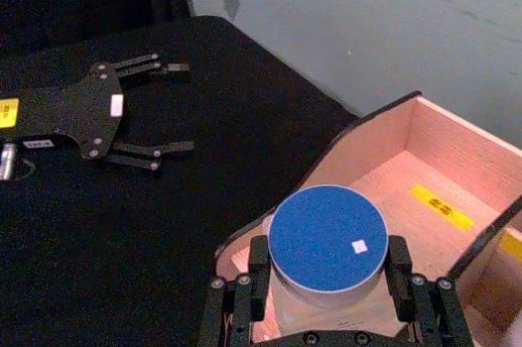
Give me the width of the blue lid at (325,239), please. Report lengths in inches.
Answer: About 1.8 in
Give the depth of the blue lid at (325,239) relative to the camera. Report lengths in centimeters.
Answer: About 14.7 cm
